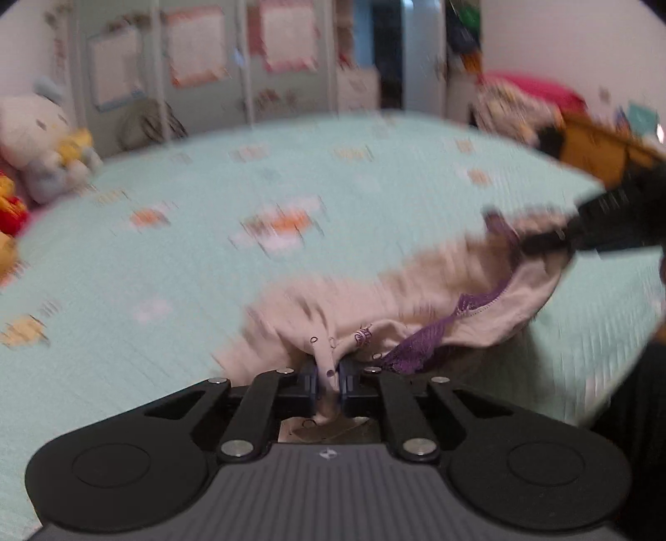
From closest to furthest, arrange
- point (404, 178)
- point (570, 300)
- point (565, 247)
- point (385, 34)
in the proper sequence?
1. point (565, 247)
2. point (570, 300)
3. point (404, 178)
4. point (385, 34)

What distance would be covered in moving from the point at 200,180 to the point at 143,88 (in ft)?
6.031

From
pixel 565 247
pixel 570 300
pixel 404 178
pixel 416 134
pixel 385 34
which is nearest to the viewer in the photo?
pixel 565 247

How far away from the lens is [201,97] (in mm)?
1926

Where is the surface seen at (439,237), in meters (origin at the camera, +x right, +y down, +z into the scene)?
(0.169, -0.066, 0.445)

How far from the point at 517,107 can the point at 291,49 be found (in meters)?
1.709

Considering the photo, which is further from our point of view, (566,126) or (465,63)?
(465,63)

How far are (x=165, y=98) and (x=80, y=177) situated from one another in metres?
1.367

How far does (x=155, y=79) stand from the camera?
66.35 inches

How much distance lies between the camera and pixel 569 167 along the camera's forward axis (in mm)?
1263

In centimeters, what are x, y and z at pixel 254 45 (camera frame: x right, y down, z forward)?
(-56.0, -180.2, 181.3)

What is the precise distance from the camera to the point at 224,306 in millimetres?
337

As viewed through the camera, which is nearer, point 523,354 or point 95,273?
point 523,354

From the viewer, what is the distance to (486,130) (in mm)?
1612

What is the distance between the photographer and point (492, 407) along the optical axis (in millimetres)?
75

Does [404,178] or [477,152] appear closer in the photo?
[404,178]

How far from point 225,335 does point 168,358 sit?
0.214 feet

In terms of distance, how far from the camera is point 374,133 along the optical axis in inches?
44.90

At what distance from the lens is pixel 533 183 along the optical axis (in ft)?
2.267

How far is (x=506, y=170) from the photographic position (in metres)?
0.768

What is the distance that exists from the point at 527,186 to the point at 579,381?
0.634m

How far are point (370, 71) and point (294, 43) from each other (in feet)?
2.301

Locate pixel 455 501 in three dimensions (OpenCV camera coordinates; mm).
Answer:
(23, 41, 43)
